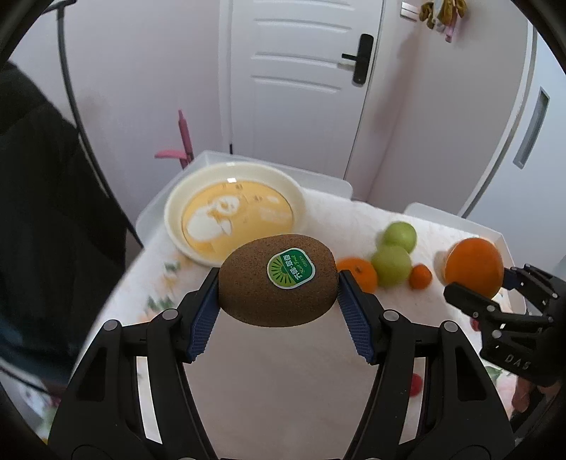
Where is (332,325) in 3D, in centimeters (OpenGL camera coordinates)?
(5.5, -11.7, -21.1)

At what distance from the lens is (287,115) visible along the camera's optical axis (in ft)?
3.632

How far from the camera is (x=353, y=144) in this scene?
3.666 ft

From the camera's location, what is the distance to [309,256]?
0.093 metres

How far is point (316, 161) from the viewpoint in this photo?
4.167 feet

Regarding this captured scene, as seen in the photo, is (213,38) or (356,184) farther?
(356,184)

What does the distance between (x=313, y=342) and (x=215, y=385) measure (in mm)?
109

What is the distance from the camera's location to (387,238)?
267 millimetres

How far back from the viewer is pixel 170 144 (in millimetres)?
838

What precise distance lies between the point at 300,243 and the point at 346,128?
1.135m

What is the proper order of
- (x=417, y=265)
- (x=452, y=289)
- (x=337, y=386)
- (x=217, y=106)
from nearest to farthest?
1. (x=452, y=289)
2. (x=337, y=386)
3. (x=417, y=265)
4. (x=217, y=106)

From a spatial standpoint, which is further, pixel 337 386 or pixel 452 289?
pixel 337 386

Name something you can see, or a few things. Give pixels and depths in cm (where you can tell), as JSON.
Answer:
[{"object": "cream plate", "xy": [299, 201], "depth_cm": 30.7}, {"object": "brown kiwi", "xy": [255, 297], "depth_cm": 8.2}, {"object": "orange", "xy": [474, 265]}]

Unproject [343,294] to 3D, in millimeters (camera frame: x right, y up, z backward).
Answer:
(29, -37, -96)

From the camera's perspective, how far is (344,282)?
0.097m

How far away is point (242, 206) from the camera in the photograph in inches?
12.56

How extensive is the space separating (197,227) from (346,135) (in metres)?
1.041

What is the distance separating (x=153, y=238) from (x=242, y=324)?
16.7cm
